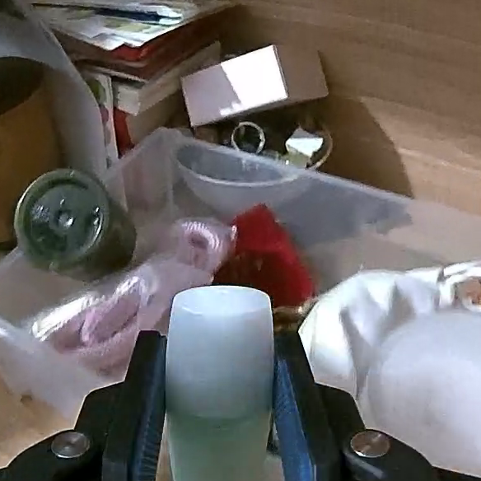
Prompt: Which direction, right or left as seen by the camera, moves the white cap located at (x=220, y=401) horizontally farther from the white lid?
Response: Left.

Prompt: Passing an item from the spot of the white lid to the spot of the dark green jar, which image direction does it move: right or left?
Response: Left.

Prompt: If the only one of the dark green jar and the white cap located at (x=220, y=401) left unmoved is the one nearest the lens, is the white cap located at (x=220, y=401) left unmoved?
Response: Yes.

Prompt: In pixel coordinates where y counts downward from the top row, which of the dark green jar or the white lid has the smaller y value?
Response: The dark green jar.

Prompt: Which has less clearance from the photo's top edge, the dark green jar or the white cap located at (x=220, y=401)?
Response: The dark green jar.

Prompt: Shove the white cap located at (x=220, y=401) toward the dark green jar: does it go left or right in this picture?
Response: Left.

